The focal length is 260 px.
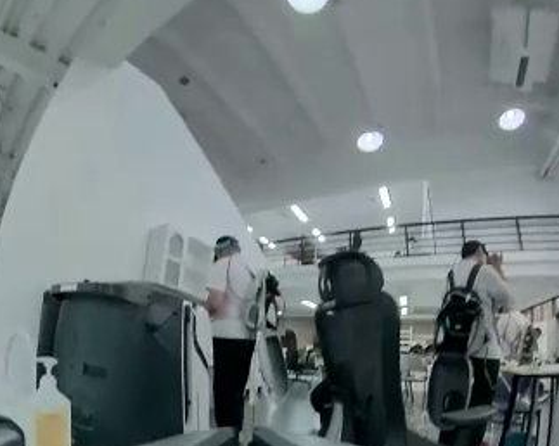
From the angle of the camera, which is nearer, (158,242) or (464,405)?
(464,405)

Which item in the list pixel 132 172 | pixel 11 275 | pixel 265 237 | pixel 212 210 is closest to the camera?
pixel 11 275

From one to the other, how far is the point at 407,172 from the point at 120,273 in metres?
6.274

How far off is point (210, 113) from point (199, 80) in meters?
0.876

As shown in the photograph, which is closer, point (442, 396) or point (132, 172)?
point (442, 396)

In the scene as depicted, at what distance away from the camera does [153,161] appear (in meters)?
2.631

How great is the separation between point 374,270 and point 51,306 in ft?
4.379

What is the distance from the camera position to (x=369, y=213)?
7.259m

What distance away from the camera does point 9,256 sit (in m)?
0.820

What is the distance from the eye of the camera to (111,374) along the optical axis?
67.4 cm

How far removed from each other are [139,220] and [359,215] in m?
6.204

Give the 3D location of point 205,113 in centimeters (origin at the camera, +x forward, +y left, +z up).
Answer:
(589.0, 161.5, 256.0)

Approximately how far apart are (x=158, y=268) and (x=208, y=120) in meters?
4.792

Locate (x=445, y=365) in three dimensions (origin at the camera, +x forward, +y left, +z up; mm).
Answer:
(1399, -1112, -844)

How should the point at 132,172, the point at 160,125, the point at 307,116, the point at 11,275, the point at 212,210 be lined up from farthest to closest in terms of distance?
1. the point at 307,116
2. the point at 212,210
3. the point at 160,125
4. the point at 132,172
5. the point at 11,275

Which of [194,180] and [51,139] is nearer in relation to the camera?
[51,139]

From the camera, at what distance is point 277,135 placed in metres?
6.535

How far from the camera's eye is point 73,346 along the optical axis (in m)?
0.731

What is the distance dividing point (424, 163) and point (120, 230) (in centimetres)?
633.4

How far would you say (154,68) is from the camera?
184.43 inches

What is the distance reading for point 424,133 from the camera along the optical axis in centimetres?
591.4

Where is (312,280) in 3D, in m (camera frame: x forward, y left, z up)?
(6.331, -0.827, -1.395)

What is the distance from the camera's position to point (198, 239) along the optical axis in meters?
2.818
